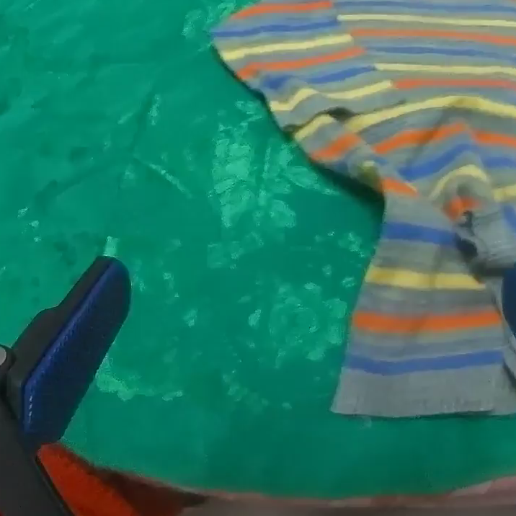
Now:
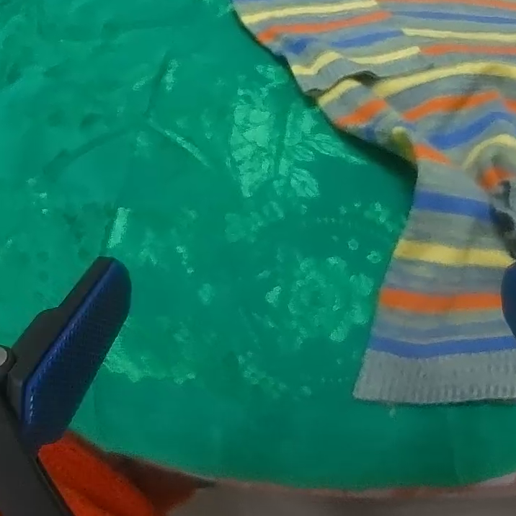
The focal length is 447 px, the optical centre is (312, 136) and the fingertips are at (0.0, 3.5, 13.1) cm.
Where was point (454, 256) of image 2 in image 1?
[421, 280]
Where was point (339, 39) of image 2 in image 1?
[314, 76]
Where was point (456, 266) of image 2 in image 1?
[424, 289]
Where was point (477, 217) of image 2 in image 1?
[442, 244]
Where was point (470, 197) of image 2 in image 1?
[435, 226]
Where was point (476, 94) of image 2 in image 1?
[444, 127]
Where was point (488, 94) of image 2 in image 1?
[456, 126]
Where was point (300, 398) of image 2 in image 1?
[281, 413]
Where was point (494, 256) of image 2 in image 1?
[460, 280]
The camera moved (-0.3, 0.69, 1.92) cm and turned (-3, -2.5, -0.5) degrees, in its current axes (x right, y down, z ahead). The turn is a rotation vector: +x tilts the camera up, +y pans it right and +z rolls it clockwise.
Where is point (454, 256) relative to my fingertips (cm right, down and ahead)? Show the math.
Same point in image 1: (421, 280)
Lens distortion: too large to triangulate
Estimated depth ≈ 24.0 cm
Right of the camera ≈ 8.1 cm
Down from the camera ≈ 6.8 cm
Offset = (right, down, depth) − fingertips = (8.1, 6.8, 24.0) − (0.0, 3.5, 13.1) = (8.1, 3.3, 10.9) cm
Between the fingers? no
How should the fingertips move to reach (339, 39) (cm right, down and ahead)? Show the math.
Same point in image 1: (314, 76)
Lens distortion: too large to triangulate
Estimated depth ≈ 35.2 cm
Right of the camera = (x − centre x) × depth / focal length = (339 − 312) × 35.2 / 447 = 2.1 cm
Down from the camera = (y − centre y) × depth / focal length = (39 − 136) × 35.2 / 447 = -7.6 cm
Offset = (right, down, depth) − fingertips = (2.1, -7.6, 35.2) − (0.0, 3.5, 13.1) = (2.1, -11.1, 22.1) cm
Between the fingers? no
